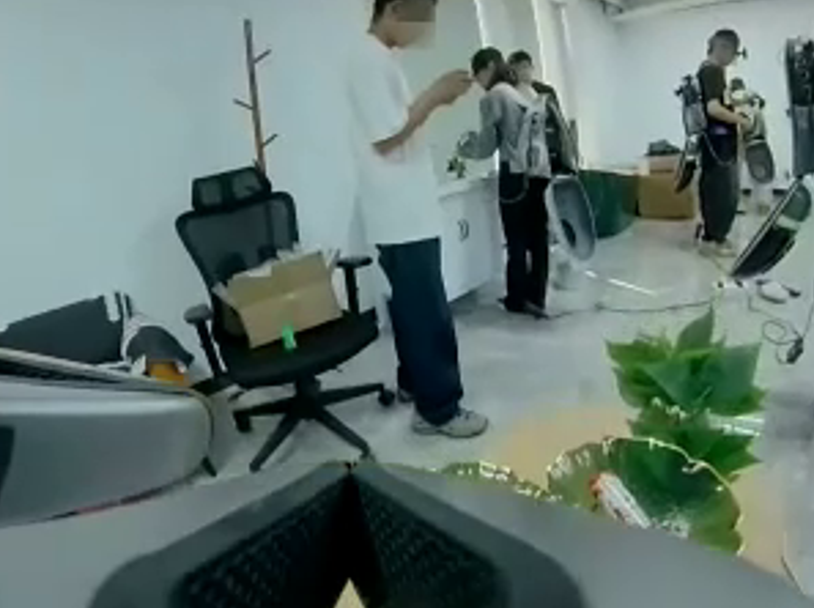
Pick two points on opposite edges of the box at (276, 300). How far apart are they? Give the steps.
Actual size: about 34.3 cm
Edges: (238, 315), (330, 279)
Size in the image = sqrt((330 - 238)^2 + (315 - 279)^2) = 99 px
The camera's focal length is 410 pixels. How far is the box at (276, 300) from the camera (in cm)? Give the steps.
Distance from the camera = focal length * actual size / size in the image = 410 * 34.3 / 99 = 142.1 cm
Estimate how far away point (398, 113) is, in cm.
118.7
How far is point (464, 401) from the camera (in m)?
1.611
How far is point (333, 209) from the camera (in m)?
2.283
